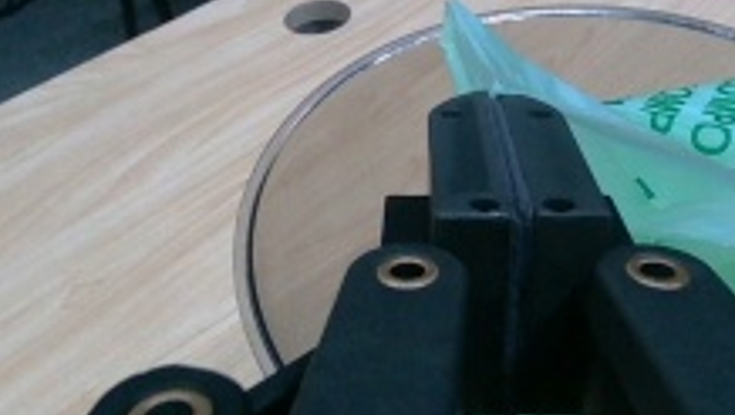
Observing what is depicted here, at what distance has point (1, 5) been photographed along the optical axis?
1874mm

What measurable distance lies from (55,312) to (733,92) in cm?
32.1

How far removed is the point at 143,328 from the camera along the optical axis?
356mm

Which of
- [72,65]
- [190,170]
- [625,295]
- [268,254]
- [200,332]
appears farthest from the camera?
[72,65]

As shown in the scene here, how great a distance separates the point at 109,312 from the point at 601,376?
323mm

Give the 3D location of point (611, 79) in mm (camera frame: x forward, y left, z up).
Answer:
(223, -77, 40)

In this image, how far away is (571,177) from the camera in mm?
87

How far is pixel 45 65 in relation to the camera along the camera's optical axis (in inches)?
65.82

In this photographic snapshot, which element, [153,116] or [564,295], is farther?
[153,116]

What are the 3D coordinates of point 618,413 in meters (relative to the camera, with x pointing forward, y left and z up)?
(0.076, -0.026, -0.021)

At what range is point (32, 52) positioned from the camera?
1716mm

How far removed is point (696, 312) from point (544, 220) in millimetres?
19

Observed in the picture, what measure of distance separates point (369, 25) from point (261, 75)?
0.089m

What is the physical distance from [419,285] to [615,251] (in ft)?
0.072

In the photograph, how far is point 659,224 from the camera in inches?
5.51

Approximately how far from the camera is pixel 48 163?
1.471ft

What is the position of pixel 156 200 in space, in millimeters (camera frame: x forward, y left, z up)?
(416, 115, 5)

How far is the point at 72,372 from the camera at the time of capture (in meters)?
0.343

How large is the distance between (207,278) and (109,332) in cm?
5.0

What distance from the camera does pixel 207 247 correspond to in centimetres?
38.7

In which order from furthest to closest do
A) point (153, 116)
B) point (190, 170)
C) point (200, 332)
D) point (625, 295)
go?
point (153, 116) → point (190, 170) → point (200, 332) → point (625, 295)

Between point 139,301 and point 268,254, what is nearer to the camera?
point 268,254
